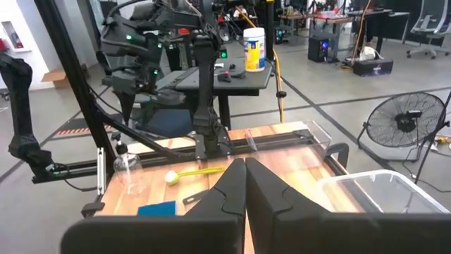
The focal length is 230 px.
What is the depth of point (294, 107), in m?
3.07
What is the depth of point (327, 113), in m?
2.83
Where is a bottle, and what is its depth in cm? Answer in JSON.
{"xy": [127, 166], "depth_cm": 64.9}
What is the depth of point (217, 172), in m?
0.76
